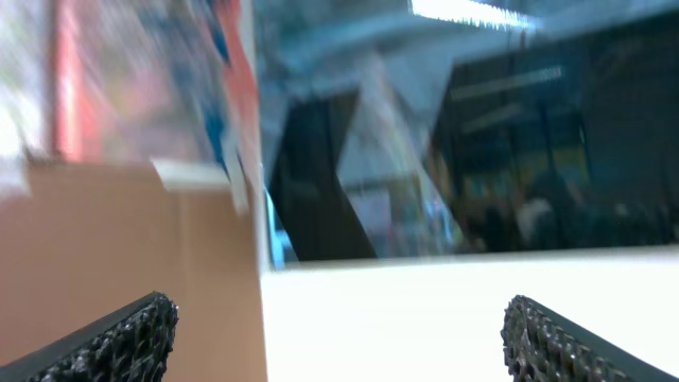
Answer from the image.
From this vantage point, how far off is the cardboard box at (126,264)?
54.0 cm
Can you tell how far the point at (141,93) is from the camera?
60.0 cm
From where the camera sits, does the point at (114,81) lie nearer than the point at (477,79)? Return a boolean.
True
Camera distance of the point at (483,136)?
68.5 cm
Camera distance of the point at (220,363)?
68.9 cm
